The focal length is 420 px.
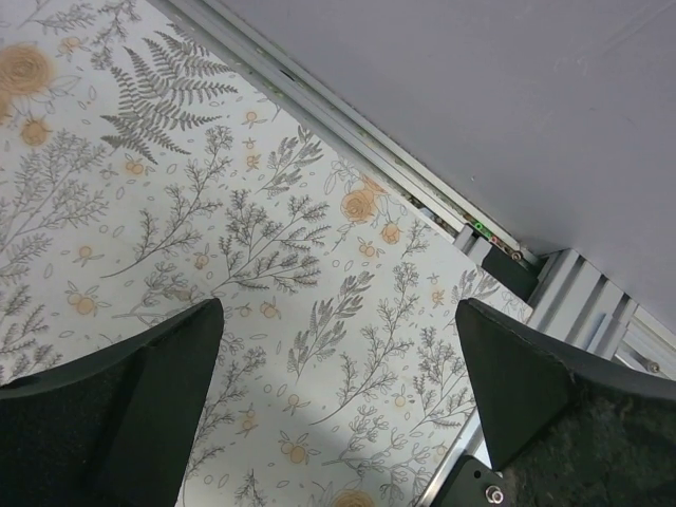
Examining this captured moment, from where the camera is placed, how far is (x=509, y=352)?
0.341 feet

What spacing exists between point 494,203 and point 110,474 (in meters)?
0.395

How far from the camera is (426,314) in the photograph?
0.365 m

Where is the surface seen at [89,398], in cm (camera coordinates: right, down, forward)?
(-4.4, 2.5, 7.2)

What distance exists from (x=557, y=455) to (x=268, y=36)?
416mm

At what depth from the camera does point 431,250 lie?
0.376 m

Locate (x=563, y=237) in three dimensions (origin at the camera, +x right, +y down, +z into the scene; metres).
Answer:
(0.211, -0.020, 0.390)

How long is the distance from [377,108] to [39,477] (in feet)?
1.254

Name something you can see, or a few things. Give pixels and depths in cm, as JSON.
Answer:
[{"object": "metal rail", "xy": [557, 287], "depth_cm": 39.0}]

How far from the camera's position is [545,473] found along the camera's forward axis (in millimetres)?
86

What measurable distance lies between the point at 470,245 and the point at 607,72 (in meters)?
0.193

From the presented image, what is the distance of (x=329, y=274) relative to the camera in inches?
13.97

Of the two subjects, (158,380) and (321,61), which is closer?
(158,380)

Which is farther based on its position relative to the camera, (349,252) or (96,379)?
(349,252)

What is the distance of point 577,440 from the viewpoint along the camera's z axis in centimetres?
7.4

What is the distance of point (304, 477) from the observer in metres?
0.325

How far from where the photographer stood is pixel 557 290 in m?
0.390

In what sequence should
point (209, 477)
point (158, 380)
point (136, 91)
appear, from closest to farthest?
point (158, 380) → point (209, 477) → point (136, 91)
